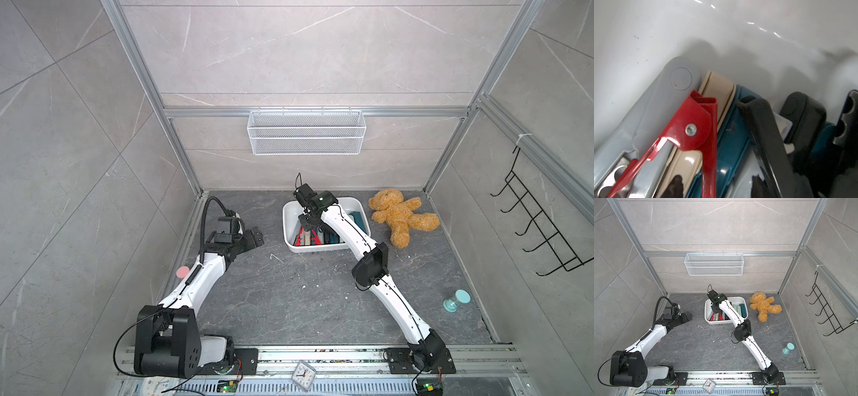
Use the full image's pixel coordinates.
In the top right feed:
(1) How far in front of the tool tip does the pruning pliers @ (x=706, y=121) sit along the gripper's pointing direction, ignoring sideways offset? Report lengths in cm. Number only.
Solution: 2.0
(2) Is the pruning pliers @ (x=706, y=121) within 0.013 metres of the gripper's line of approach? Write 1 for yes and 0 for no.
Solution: 0
